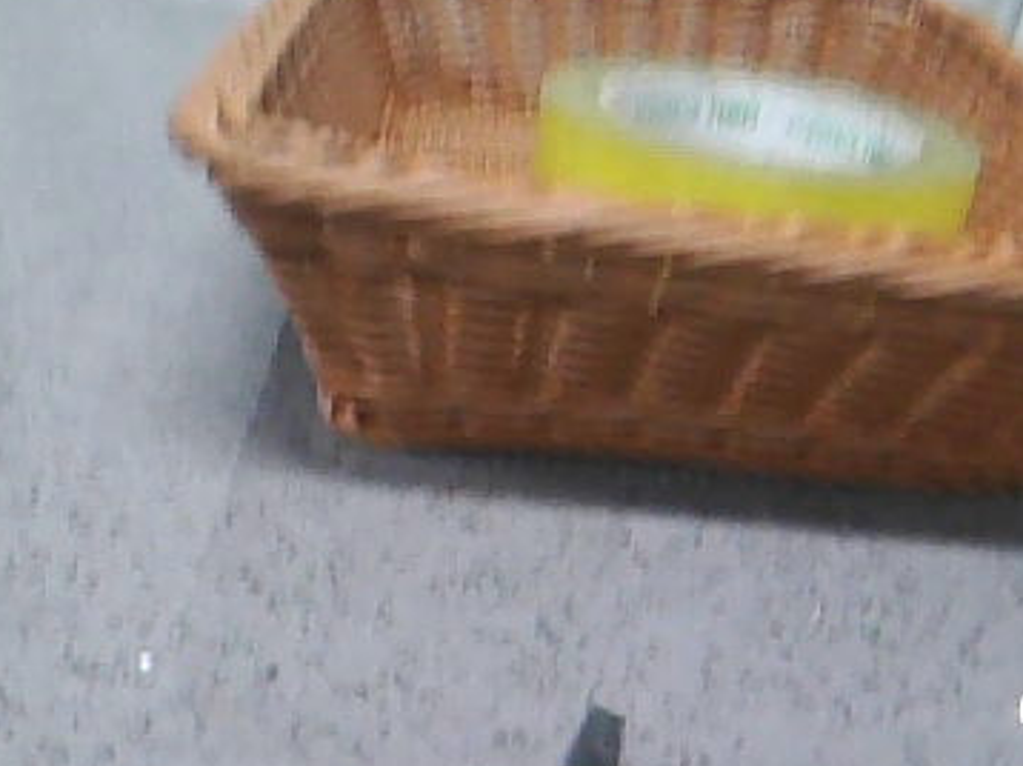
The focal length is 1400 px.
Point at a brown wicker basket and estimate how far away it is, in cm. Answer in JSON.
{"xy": [478, 307], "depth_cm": 27.8}
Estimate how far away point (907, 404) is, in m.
0.30
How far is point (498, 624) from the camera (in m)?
0.26
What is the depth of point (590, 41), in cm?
54.7
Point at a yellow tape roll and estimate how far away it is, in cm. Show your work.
Position in the image: (630, 130)
Edges: (541, 119), (979, 166)
Apparent size = √((979 − 541)² + (166 − 119)²) = 441 px
Actual size ≈ 10.5 cm
Distance = focal length × actual size ÷ apparent size = 1400 × 10.5 ÷ 441 = 33.3 cm
